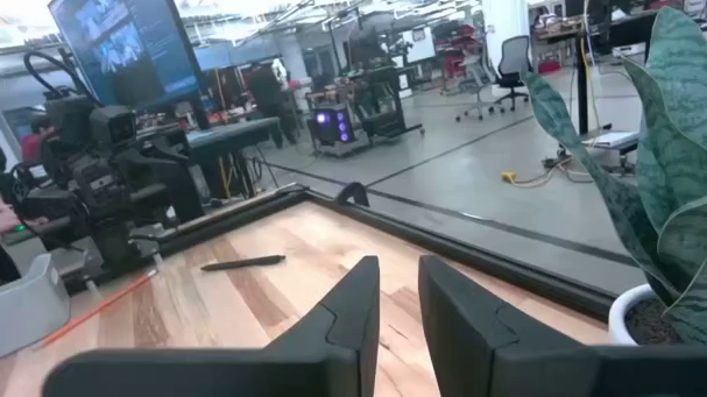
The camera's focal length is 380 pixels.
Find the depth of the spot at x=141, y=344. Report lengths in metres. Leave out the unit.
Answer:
0.453
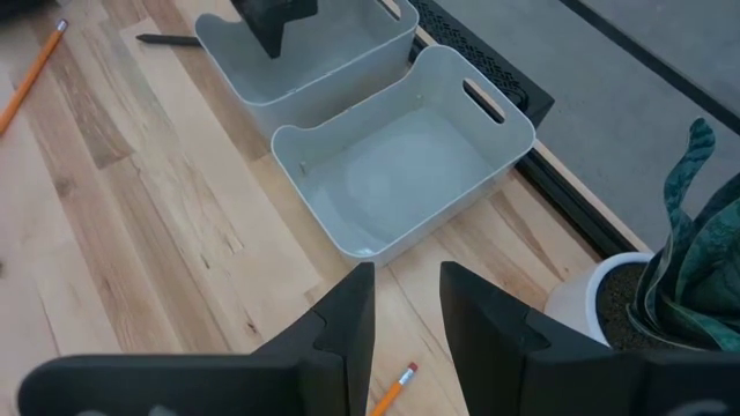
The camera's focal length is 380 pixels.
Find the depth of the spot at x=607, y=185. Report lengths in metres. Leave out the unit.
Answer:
1.359
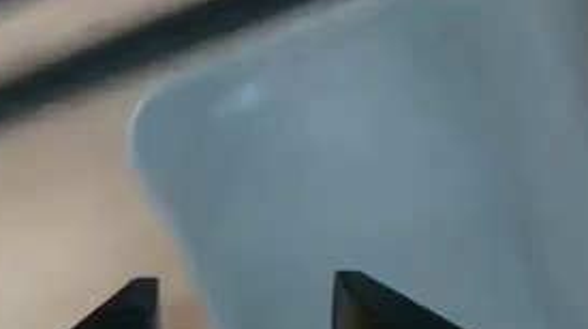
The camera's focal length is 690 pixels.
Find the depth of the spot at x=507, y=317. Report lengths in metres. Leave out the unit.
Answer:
0.311
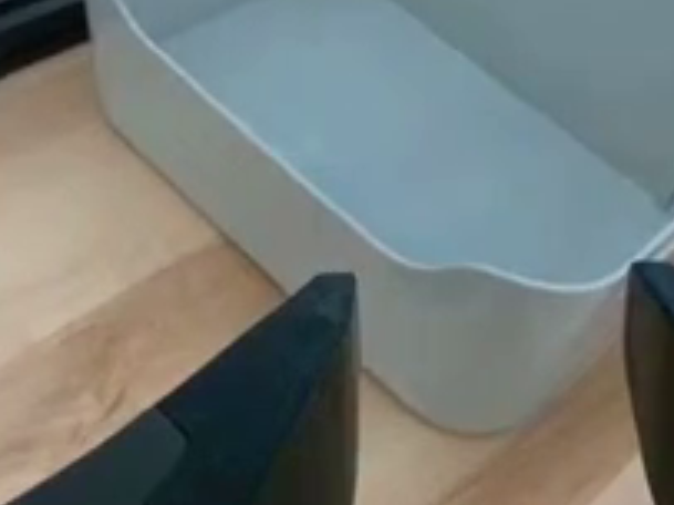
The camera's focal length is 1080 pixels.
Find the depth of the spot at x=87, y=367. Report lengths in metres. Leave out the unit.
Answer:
0.302
